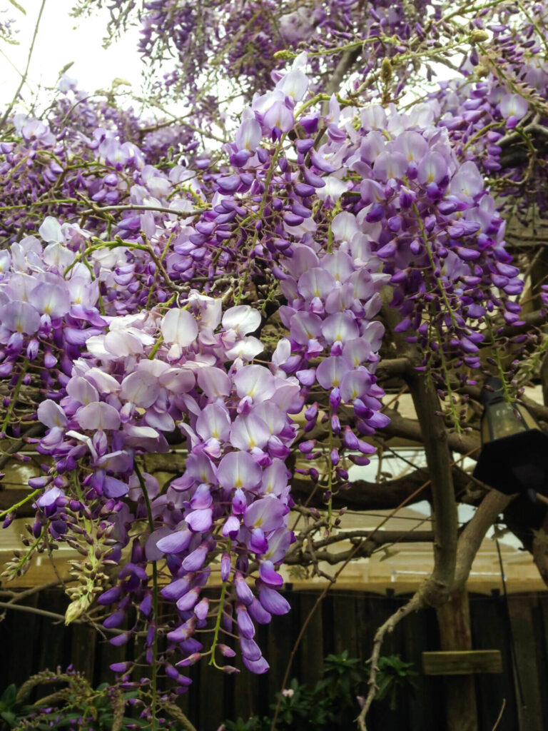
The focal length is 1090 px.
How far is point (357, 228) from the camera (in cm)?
89.5
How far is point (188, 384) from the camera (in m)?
0.788
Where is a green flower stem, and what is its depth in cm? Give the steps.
Location: (217, 626)
Opposite edges: (212, 664), (224, 581)
Apparent span = sqrt((224 - 212)**2 + (664 - 581)**2) = 84 px
True span ~ 5.8 cm
Distance from the camera = focal length * true span / apparent span = 1090 * 5.8 / 84 = 75.3 cm
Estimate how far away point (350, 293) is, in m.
0.852
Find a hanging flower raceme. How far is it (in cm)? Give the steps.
Location: (215, 471)
Opposite edges: (148, 313), (250, 667)
Apparent span = sqrt((250 - 148)**2 + (667 - 313)**2) = 368 px
True span ~ 26.2 cm
Distance from the camera = focal length * true span / apparent span = 1090 * 26.2 / 368 = 77.6 cm
